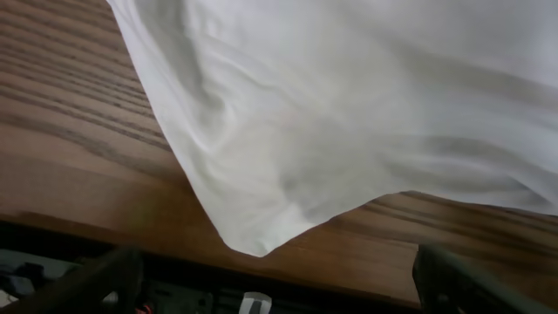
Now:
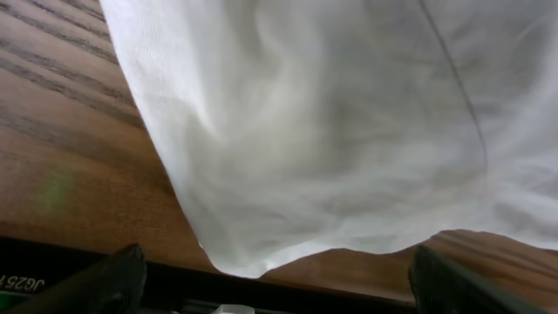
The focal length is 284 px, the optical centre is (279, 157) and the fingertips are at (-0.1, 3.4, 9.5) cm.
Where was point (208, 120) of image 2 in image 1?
[197, 139]
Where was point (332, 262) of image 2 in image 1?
[324, 251]
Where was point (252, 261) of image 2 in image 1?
[254, 244]
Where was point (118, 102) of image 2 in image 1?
[161, 139]
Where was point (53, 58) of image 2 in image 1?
[134, 122]
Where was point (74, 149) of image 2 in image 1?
[144, 170]
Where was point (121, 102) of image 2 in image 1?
[162, 138]
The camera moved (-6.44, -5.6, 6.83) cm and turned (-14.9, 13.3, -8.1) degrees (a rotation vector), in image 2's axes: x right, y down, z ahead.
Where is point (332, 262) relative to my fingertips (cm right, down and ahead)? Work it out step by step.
Match in image 1: (324, 251)
Lens distortion: small
Corrected for the turn = (324, 251) rotated by (14.9, -13.3, 8.1) degrees = (249, 174)
Shift in y = 174 − 262 = -88 px
Pixels from centre = 174 − 157 = 17 px
Depth = (focal length × move down − pixels from centre × move ahead) / shift = (284 × (-5.6) − 17 × 6.83) / (-88) = (-1590.4 − 116.11) / (-88) = -1706.51 / (-88) = 19.4 cm
Right of the camera = (x − centre x) × depth / focal length = (332 − 279) × 19.4 / 284 = 3.6 cm
Down from the camera = (y − centre y) × depth / focal length = (262 − 157) × 19.4 / 284 = 7.2 cm
From the fingertips = (right, down, depth) − fingertips = (3.6, 7.2, 19.4) − (-0.1, 3.4, 9.5) = (3.7, 3.8, 9.9) cm
Between the fingers? no
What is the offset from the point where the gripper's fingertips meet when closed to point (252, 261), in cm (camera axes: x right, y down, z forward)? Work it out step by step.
Match in image 1: (254, 244)
Lens distortion: small
Corrected for the turn = (254, 244) rotated by (14.9, -13.3, 8.1) degrees = (180, 161)
Shift in y = 161 − 261 = -100 px
Pixels from centre = 161 − 157 = 4 px
Depth = (focal length × move down − pixels from centre × move ahead) / shift = (284 × (-5.6) − 4 × 6.83) / (-100) = (-1590.4 − 27.32) / (-100) = -1617.72 / (-100) = 16.2 cm
Right of the camera = (x − centre x) × depth / focal length = (252 − 279) × 16.2 / 284 = -1.5 cm
Down from the camera = (y − centre y) × depth / focal length = (261 − 157) × 16.2 / 284 = 5.9 cm
From the fingertips = (right, down, depth) − fingertips = (-1.5, 5.9, 16.2) − (-0.1, 3.4, 9.5) = (-1.4, 2.5, 6.7) cm
Between the fingers? no
